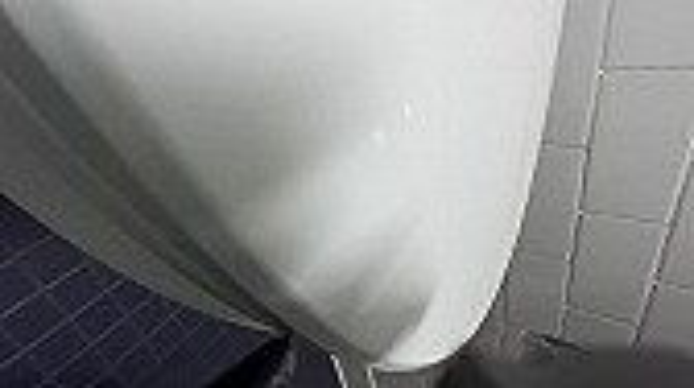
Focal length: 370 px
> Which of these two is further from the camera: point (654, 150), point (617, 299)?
Point (617, 299)
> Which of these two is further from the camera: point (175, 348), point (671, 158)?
Point (175, 348)
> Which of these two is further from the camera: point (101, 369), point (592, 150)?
Point (101, 369)
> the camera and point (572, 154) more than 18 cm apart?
Yes
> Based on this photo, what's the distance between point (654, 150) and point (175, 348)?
Approximately 67.5 cm
